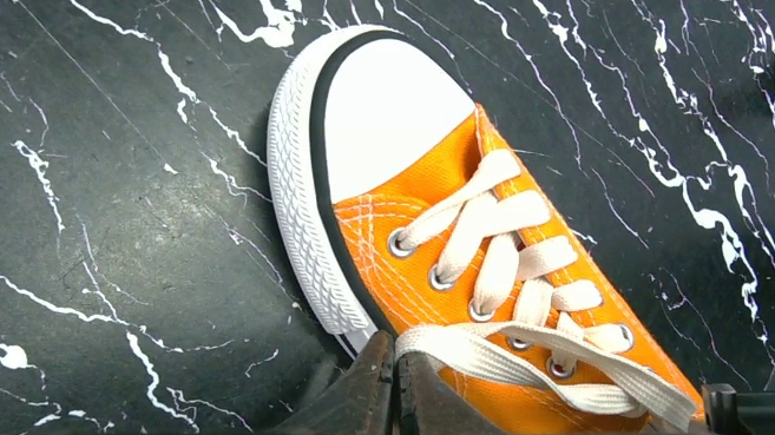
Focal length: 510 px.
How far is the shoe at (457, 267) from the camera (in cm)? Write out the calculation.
Real size ≈ 8.3 cm
Opposite edges: (348, 351), (548, 199)
Size in pixels = √((548 - 348)² + (351 - 199)²) = 251 px
Distance = focal length × real size / size in pixels = 510 × 8.3 / 251 = 16.9 cm
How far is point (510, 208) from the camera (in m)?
0.161
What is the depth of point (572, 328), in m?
0.161
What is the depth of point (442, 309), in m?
0.161
